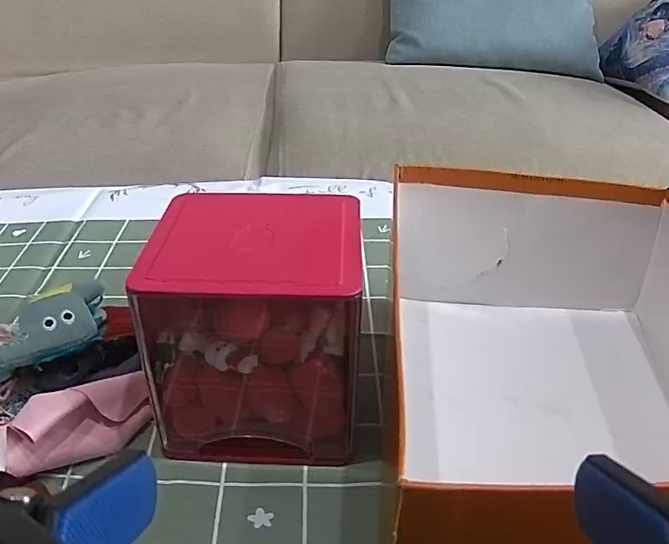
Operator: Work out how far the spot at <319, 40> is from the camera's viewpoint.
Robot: 129.3 cm
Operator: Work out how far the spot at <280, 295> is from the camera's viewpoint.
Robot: 30.1 cm
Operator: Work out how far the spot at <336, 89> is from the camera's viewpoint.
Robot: 98.6 cm
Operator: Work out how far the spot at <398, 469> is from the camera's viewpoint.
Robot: 21.4 cm
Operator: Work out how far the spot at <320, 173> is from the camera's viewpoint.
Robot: 77.1 cm
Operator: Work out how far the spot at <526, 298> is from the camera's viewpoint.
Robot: 48.9 cm
